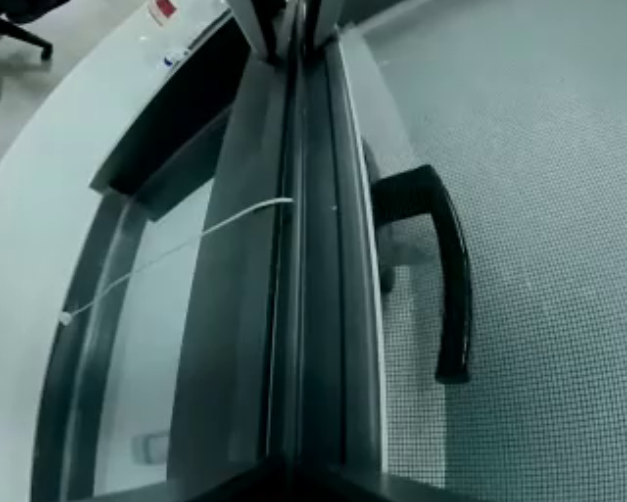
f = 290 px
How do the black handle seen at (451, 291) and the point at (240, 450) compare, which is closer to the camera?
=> The point at (240, 450)
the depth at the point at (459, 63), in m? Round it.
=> 0.26 meters
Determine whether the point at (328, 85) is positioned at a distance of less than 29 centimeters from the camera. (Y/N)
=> Y
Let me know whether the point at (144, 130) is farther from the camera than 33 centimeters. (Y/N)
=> Y
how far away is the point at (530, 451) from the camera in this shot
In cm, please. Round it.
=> 11 centimeters
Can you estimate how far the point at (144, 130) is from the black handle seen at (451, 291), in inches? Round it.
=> 24 inches
